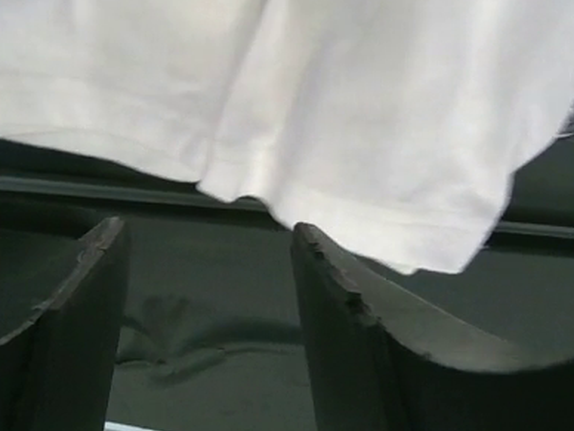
camera depth of the white t-shirt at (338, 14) - 0.190 metres
side offset from the gripper to the white t-shirt - 0.041 metres right
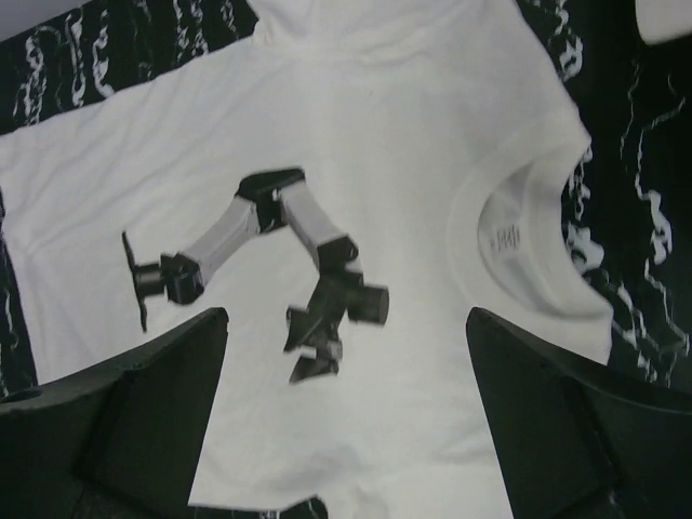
camera depth of the small label - 0.348 metres
side offset from the gripper to the white t-shirt at (446, 119) - 0.084 metres right
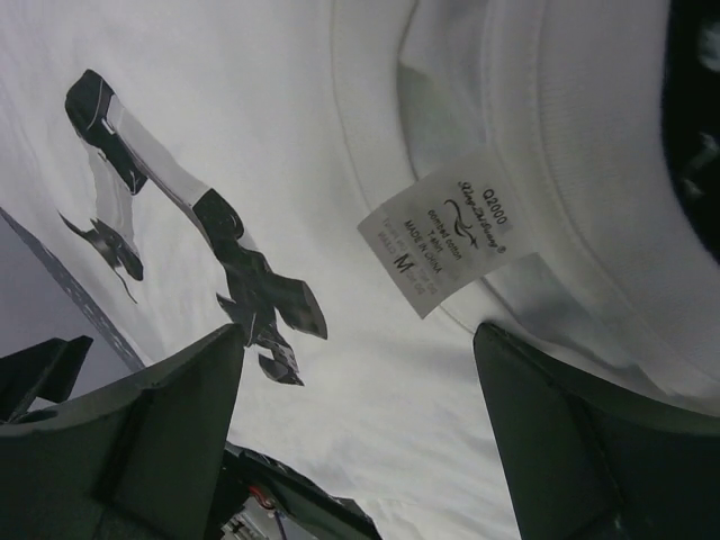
camera depth of the small label - 0.117 metres
side offset from the gripper to the small label - 0.026 metres right
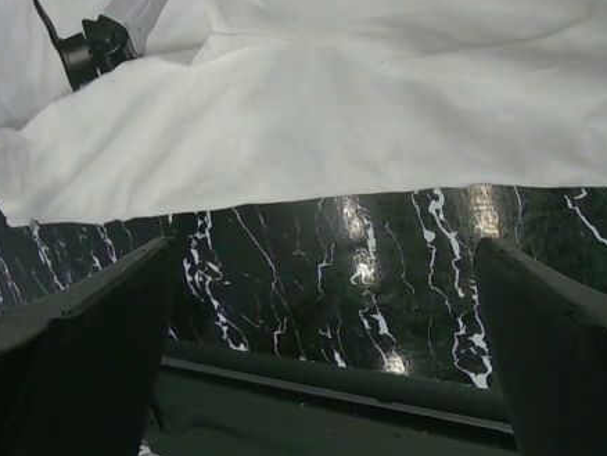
camera depth of the cloth at (453, 11) - 0.254 metres
side offset from the gripper to the cloth at (453, 11) - 0.060 metres right
